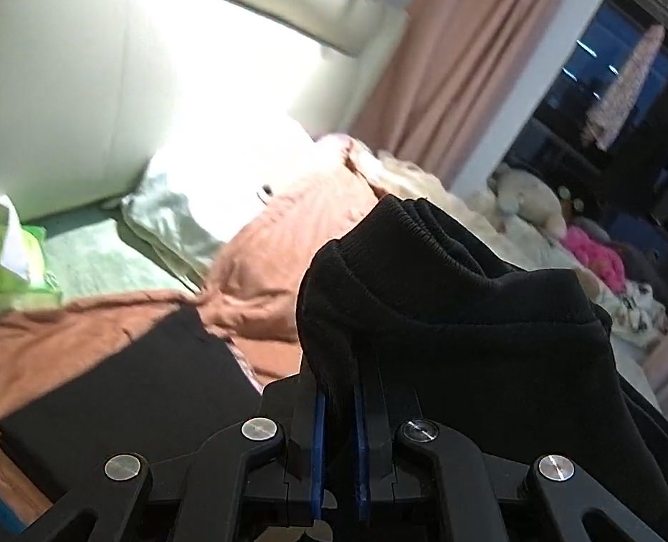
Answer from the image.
1. What depth would a depth sensor at the camera report for the point at (x=148, y=131) in mm? Answer in JSON.
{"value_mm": 612}
2. Using depth, how far is the point at (x=508, y=249) from the point at (x=122, y=209) in mm? Answer in JSON.
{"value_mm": 1274}
3. How far back from the lens is the point at (x=122, y=209) in mm? Answer in JSON.
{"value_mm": 670}
4. What's the camera depth reading for the point at (x=299, y=201) in mm? Answer in JSON.
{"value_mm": 733}
5. How far is the point at (x=641, y=319) located from the point at (x=148, y=131) in mm? Answer in JSON.
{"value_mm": 2084}
6. I'd like the distance from the camera to the point at (x=208, y=472). In mm, please. Answer in JSON.
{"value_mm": 69}
7. Please tell me the depth of the point at (x=210, y=366) as seen from the camera. In mm, please. Answer in JSON.
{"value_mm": 490}
